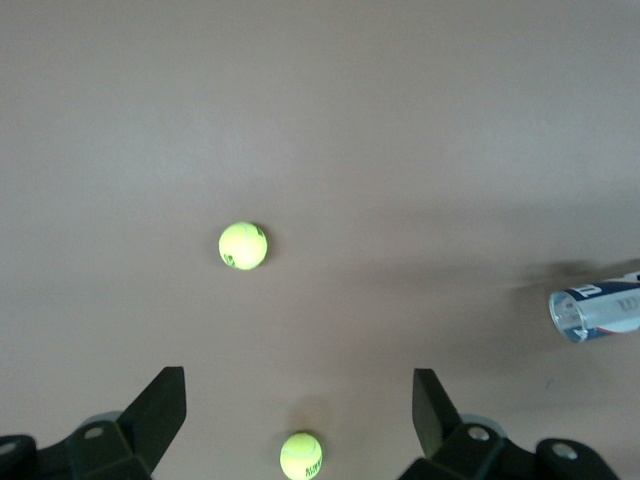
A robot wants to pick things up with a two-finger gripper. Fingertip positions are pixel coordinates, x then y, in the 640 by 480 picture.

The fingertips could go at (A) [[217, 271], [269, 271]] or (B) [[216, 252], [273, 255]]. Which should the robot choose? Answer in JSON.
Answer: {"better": "B", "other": "slips"}

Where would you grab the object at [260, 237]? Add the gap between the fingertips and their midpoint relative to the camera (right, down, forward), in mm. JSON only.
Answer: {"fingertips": [[225, 221], [264, 267]], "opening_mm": 87, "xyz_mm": [-114, 1, 568]}

